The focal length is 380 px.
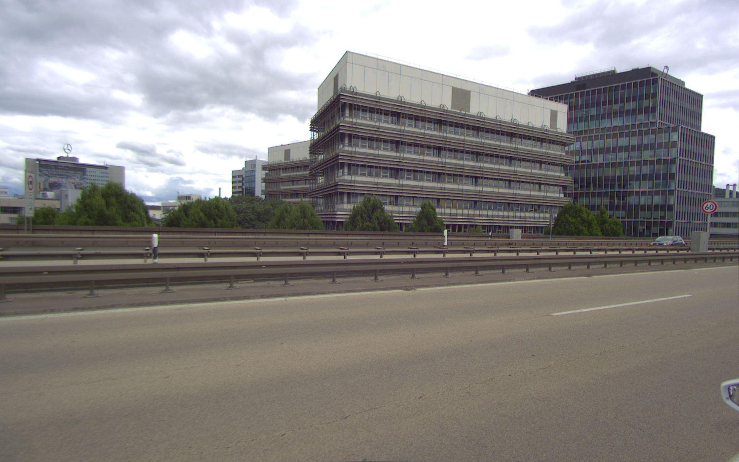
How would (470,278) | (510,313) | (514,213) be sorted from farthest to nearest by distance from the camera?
(514,213) → (470,278) → (510,313)

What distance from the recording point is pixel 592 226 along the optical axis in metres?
55.3

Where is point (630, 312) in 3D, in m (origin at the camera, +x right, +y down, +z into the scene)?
(5.04, 1.47, 7.40)

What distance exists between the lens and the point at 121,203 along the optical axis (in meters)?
28.1

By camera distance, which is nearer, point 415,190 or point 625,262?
point 625,262

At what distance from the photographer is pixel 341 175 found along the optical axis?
5827 centimetres

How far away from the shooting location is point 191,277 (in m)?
9.09

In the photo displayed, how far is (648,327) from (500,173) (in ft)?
226

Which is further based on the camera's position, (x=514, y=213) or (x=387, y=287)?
(x=514, y=213)

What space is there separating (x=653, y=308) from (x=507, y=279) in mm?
4544

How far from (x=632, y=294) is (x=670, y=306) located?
1631 mm

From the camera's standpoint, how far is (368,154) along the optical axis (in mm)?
58337

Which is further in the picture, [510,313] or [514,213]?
[514,213]

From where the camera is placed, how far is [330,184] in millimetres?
60031

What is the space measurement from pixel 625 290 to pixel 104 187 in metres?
32.0

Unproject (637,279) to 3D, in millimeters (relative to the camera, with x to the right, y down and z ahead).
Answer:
(8907, 1474, 12725)

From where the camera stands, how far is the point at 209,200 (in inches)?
1392

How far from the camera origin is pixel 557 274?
13574mm

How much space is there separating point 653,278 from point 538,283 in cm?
531

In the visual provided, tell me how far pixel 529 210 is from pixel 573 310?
2957 inches

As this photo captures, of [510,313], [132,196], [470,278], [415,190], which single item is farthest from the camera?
[415,190]

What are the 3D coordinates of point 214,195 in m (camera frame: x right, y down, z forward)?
(-14.74, -3.42, 35.42)

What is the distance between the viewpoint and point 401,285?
33.5ft
